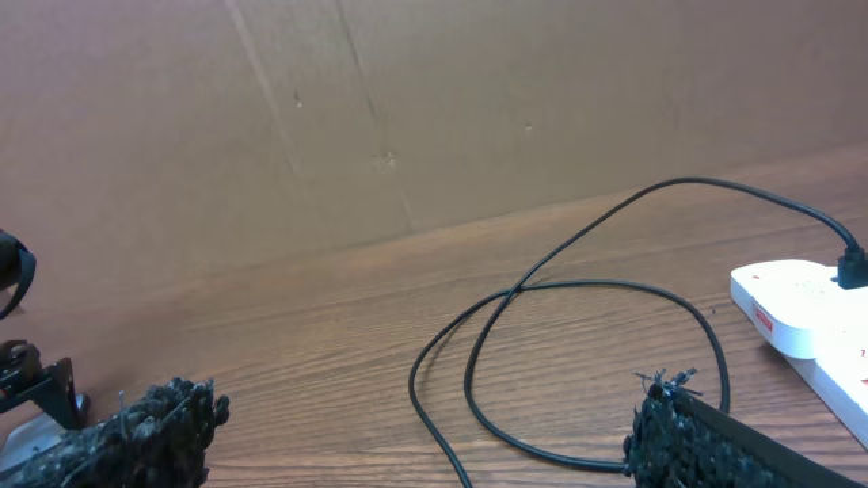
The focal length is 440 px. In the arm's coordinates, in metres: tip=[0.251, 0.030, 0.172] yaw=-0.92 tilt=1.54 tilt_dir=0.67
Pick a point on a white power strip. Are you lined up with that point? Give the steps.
White power strip: pixel (806, 313)
Spot straight below the gripper: below the image
Error right in the image ≈ 0.194 m
Error up in the image ≈ 0.149 m
Image right, in the arm's axes = (cos(yaw), sin(yaw)) = (cos(-0.92), sin(-0.92)) = (0.606, -0.796)
Image up, in the arm's axes = (-sin(yaw), cos(yaw)) = (0.796, 0.606)
Move = error right · image right + error up · image up = 0.194 · (0.606, -0.796) + 0.149 · (0.796, 0.606) = (0.236, -0.064) m
Goal = tip + move = (0.251, 0.030) + (0.236, -0.064) = (0.487, -0.034) m
Distance to move = √(0.236² + (-0.064)²) = 0.245 m
Lined up (within 0.02 m)? 0.245 ≥ 0.02, so no
